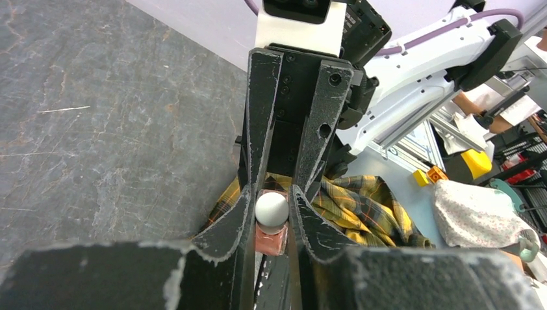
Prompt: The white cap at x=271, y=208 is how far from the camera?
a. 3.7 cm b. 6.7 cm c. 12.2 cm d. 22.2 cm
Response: c

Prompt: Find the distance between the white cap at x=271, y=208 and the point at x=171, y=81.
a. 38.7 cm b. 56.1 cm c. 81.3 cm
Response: b

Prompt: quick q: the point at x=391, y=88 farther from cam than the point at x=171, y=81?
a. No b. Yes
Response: a

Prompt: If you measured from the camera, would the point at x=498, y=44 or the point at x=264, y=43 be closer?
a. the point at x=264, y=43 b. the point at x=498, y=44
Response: a

